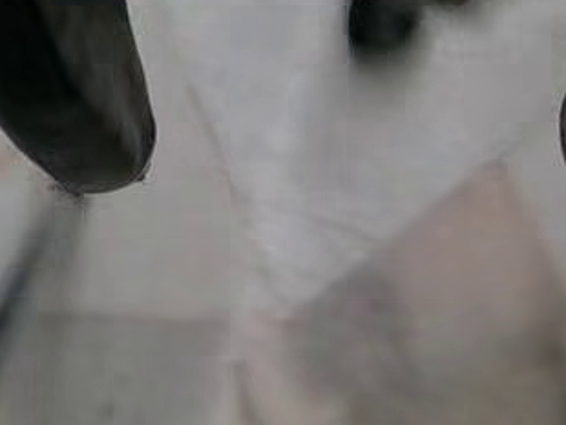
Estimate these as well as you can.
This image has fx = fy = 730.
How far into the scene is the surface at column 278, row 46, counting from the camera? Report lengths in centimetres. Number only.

62.7

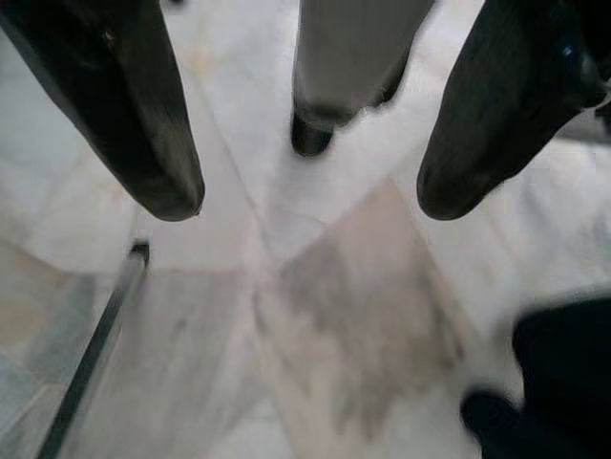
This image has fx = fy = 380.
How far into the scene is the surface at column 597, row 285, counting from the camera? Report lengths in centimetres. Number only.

64.7

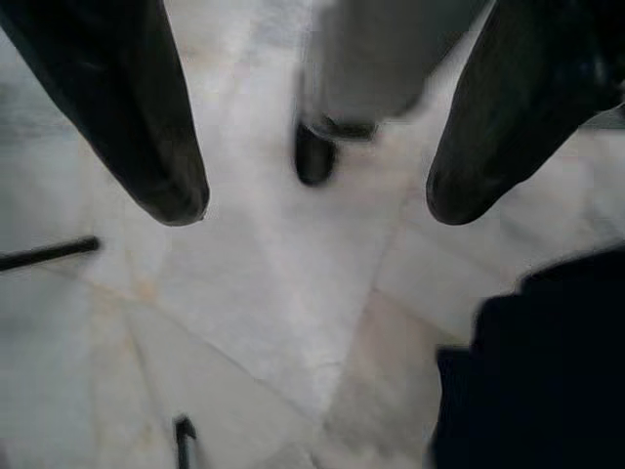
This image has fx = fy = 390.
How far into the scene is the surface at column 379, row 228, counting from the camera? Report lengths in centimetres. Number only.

60.8

